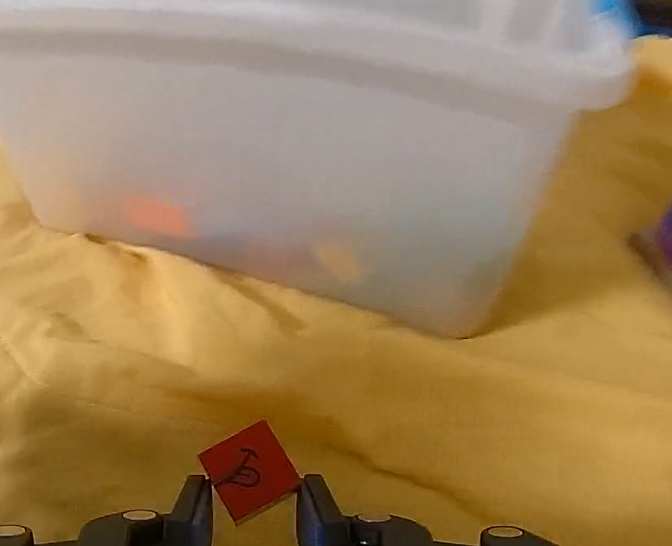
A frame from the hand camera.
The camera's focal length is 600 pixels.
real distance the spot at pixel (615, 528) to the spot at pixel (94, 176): 9.2 inches
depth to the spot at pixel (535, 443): 7.8 inches
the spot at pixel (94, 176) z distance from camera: 8.9 inches
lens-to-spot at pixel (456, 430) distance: 7.9 inches
